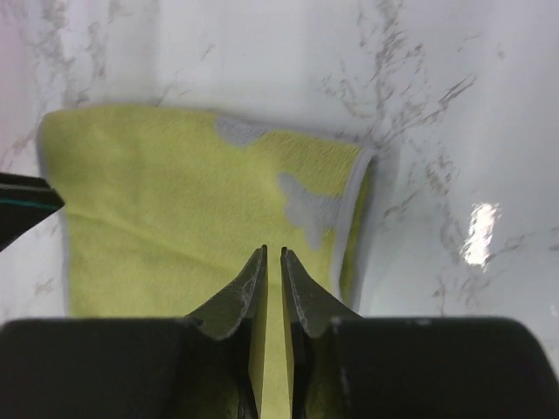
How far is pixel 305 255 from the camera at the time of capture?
7.74 inches

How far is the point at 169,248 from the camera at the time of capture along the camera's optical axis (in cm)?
24.9

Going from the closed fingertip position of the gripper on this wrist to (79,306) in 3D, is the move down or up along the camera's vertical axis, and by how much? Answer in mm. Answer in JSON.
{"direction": "down", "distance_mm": 65}

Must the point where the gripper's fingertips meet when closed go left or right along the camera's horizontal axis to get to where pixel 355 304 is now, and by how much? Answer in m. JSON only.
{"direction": "right", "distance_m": 0.047}

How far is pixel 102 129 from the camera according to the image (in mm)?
244

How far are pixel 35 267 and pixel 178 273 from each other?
192 millimetres

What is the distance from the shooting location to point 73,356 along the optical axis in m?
0.032

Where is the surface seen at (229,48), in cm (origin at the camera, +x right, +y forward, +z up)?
(-3.0, 21.1, 10.1)

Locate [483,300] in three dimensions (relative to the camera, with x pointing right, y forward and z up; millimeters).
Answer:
(104, 172, -46)

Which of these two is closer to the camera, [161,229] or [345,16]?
[345,16]

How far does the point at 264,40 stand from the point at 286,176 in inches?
3.35

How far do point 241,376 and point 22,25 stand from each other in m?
0.366

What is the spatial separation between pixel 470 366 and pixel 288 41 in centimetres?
19.8

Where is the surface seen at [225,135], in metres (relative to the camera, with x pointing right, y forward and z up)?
(-0.031, 0.202, 0.044)

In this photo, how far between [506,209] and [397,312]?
77 mm

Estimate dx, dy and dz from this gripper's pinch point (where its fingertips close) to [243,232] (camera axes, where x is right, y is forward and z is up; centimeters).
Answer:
(-2.0, 6.7, 0.7)

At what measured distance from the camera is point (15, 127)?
0.318 meters

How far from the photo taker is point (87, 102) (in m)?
0.272

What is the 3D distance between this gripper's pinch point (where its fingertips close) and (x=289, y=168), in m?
0.054

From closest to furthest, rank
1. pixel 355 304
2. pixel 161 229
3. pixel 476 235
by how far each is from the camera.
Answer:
pixel 476 235 → pixel 355 304 → pixel 161 229

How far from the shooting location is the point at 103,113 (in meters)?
0.242

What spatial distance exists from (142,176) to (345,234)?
15.0 centimetres

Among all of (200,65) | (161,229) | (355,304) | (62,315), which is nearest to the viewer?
(355,304)

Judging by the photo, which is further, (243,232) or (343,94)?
(243,232)

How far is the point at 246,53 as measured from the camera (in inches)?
8.14

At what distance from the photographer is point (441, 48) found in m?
0.163
